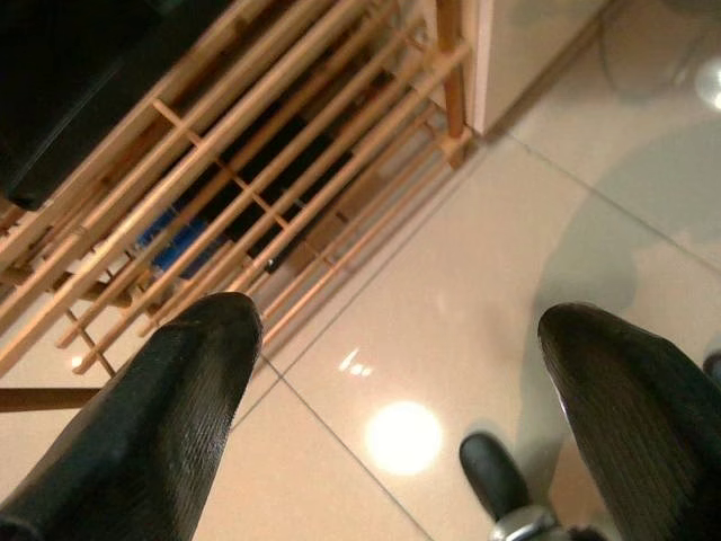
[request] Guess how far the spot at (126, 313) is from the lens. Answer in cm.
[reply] 51.6
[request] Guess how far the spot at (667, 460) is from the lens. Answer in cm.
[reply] 6.3
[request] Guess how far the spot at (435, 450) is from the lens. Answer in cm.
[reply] 67.2
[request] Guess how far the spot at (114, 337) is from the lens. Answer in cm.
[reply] 53.2
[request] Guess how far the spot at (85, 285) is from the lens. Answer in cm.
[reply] 33.2
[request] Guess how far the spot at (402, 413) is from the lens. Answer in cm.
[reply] 69.2
